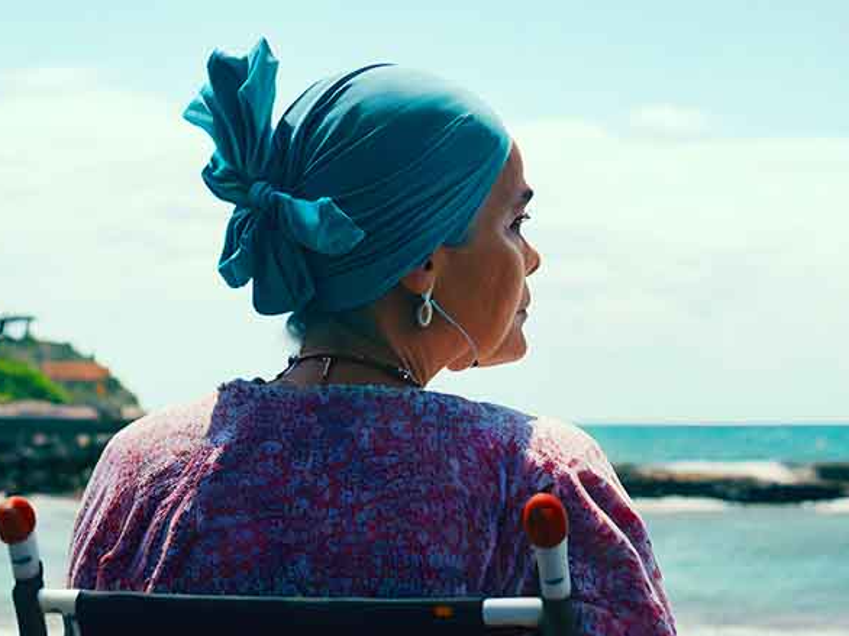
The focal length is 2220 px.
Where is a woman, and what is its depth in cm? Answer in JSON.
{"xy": [364, 412], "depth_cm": 168.3}
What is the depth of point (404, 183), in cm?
174.4
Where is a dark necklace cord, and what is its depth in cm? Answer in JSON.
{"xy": [355, 360], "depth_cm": 178.2}
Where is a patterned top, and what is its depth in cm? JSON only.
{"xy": [381, 519], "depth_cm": 163.5}
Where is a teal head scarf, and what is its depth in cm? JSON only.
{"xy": [341, 176], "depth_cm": 175.9}
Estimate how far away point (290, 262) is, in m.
1.781
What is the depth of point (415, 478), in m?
1.646
